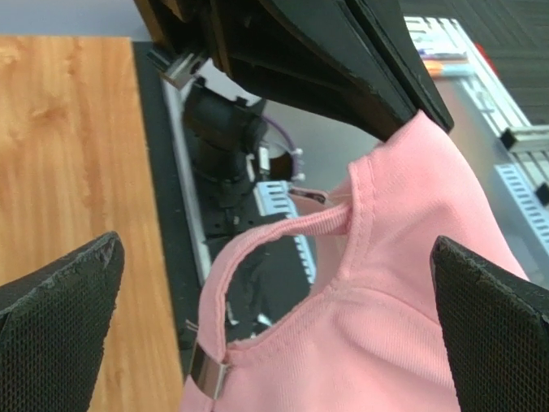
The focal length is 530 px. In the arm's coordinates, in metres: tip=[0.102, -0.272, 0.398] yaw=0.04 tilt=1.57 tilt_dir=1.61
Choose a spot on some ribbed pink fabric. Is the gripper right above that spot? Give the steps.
Ribbed pink fabric: at (340, 400)
Spot straight below the gripper: (239, 350)
Offset right in the picture ≈ 0.041 m
Offset up in the picture ≈ -0.014 m
Picture right, in the arm's axes = (cos(yaw), sin(yaw)) = (cos(0.04), sin(0.04)) = (0.999, 0.040)
Picture up, in the arm's axes = (-sin(yaw), cos(yaw)) = (-0.040, 0.999)
Move = offset right * picture right + offset up * picture up = 0.041 * (0.999, 0.040) + (-0.014) * (-0.040, 0.999) = (0.042, -0.012) m
Goal = tip + move = (0.102, -0.272) + (0.042, -0.012) = (0.144, -0.284) m
Length of the move = sqrt(0.042^2 + (-0.012)^2) = 0.044 m
Lined up (within 0.02 m)? 0.044 >= 0.02, so no
